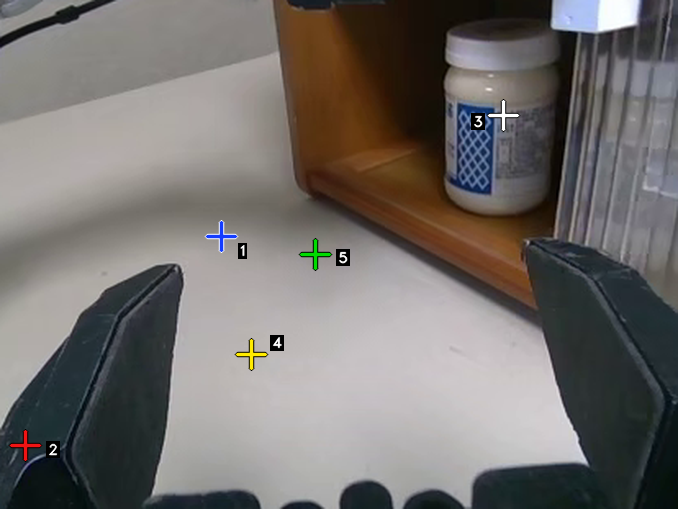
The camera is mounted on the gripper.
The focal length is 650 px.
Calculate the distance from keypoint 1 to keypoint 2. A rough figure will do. 29 cm
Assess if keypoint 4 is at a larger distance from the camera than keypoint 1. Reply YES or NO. NO
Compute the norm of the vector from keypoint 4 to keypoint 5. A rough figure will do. 9 cm
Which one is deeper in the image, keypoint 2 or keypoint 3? Keypoint 3
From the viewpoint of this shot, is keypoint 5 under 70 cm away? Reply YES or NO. YES
